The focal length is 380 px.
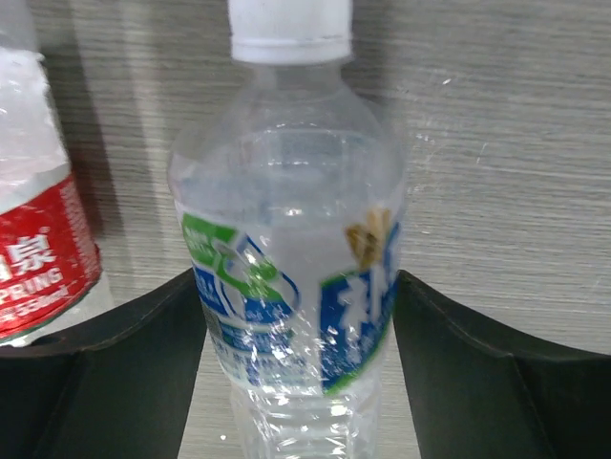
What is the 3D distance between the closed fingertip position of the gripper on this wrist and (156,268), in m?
0.081

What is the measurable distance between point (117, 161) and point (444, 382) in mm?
147

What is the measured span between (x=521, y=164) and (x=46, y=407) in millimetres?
168

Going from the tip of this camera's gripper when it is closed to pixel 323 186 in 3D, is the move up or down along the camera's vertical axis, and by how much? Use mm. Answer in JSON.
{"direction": "up", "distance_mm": 29}

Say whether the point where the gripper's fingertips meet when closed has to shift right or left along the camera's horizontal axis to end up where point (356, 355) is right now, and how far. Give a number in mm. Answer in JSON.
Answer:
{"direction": "right", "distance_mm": 19}

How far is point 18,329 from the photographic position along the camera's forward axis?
0.128 metres

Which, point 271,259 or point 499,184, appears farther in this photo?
point 499,184

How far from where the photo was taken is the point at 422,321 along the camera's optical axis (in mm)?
104

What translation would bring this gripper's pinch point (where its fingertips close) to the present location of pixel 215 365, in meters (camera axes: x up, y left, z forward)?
(-0.064, 0.052, 0.074)

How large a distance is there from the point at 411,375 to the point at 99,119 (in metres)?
0.148

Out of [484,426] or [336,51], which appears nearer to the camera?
[484,426]

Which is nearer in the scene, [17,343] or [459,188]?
[17,343]

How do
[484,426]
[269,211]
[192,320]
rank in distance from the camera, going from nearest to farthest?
[484,426] → [269,211] → [192,320]

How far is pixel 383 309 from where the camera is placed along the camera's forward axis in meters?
0.118

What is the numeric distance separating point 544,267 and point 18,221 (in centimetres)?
21.4

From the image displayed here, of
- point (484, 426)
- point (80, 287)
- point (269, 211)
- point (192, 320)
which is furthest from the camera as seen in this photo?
point (80, 287)

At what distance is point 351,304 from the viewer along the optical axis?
4.25 inches

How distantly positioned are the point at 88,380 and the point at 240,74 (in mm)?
112

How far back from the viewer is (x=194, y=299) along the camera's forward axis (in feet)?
0.401

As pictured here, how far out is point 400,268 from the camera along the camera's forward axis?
18.0 cm

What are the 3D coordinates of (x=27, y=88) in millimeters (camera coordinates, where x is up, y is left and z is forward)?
(42, 84, 111)

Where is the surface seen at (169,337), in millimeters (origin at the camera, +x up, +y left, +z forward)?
(-29, 37, 101)

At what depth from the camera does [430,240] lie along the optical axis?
6.79 inches

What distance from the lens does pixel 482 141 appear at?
147 mm

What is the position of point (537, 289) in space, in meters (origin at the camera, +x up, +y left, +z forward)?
(-0.030, -0.116, 0.185)

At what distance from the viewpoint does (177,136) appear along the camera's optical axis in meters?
0.150

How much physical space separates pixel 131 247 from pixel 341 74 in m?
0.125
